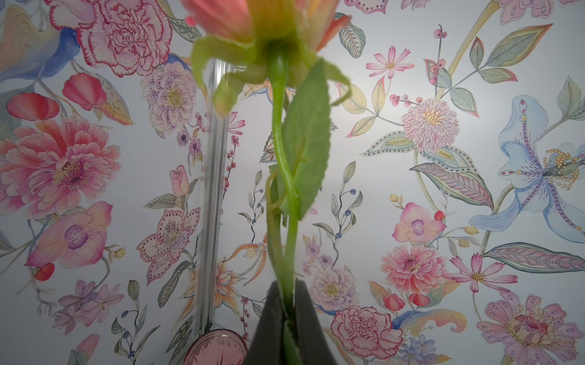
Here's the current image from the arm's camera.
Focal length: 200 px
how far away is the surface at (197, 257) from the surface at (530, 116)
30.6 in
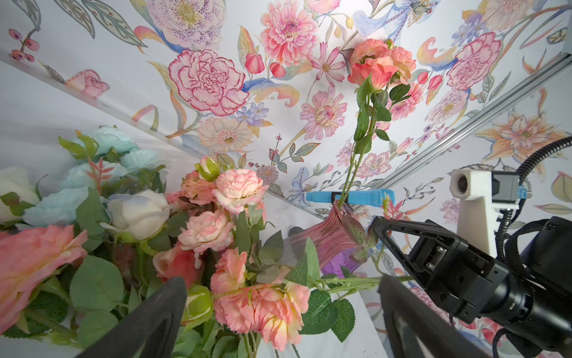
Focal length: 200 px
how far away is the surface at (239, 31) from the surface at (418, 177)
31.8 in
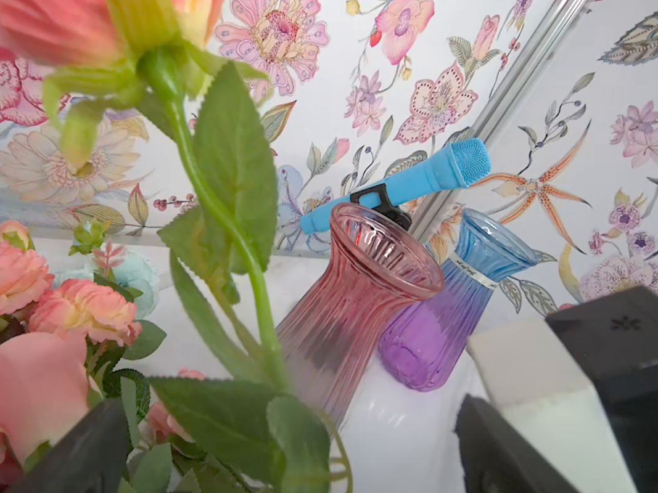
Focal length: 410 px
how far away is the surface at (465, 18) from the surface at (345, 238)
20.1 in
